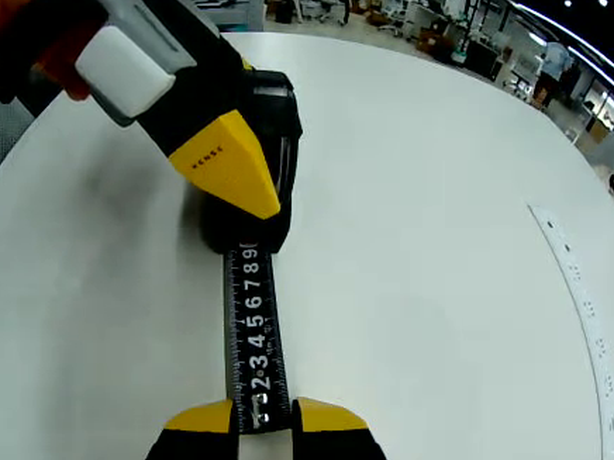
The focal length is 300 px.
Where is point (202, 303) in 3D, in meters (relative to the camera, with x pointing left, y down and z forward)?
(0.054, 0.037, 0.143)

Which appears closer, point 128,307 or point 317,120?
point 128,307

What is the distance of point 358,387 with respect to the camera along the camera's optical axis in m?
0.13

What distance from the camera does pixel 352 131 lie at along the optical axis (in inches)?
10.68

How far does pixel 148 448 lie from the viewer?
0.09 meters

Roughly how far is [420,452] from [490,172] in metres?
0.29

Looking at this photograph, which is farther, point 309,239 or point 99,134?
point 99,134

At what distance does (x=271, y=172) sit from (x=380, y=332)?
100mm

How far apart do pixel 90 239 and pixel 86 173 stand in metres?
0.07

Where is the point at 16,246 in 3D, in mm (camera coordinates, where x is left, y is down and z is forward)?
(204, 5, 136)

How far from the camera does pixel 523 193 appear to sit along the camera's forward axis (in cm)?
28.5

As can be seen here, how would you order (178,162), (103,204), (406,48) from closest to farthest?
(178,162) < (103,204) < (406,48)

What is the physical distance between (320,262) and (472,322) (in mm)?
108

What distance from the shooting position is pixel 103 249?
150mm

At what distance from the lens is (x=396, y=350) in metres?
0.15

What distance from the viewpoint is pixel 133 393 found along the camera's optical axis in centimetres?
10.7

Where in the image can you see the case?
(262, 139)

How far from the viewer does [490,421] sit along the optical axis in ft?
0.41
